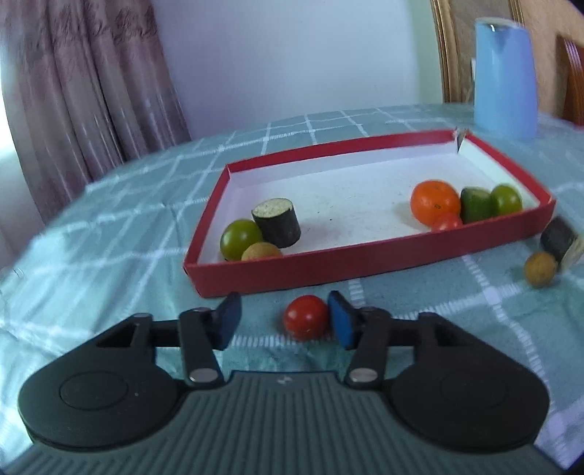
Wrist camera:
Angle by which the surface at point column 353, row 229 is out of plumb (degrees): 89
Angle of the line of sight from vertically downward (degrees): 54
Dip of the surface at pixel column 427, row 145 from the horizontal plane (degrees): 67
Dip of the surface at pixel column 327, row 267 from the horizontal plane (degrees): 85
